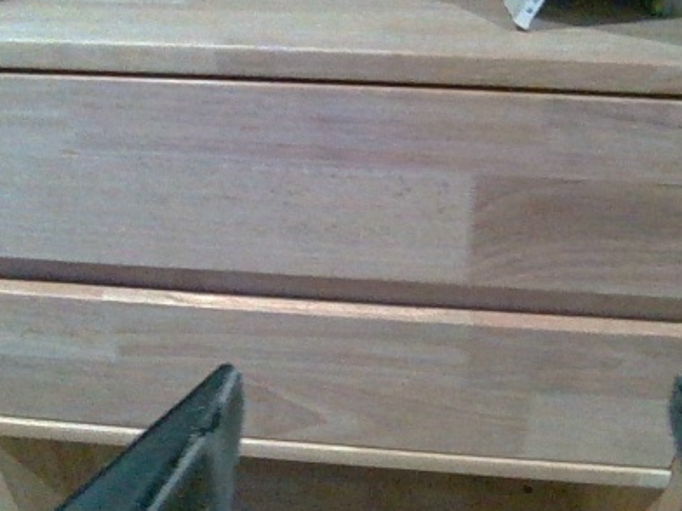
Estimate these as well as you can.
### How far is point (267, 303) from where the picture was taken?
The camera is 482 millimeters from point (267, 303).

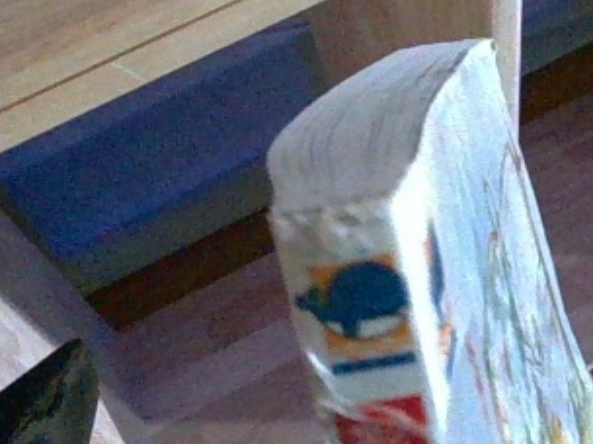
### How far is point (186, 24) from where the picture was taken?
The camera is 268 millimeters from point (186, 24).

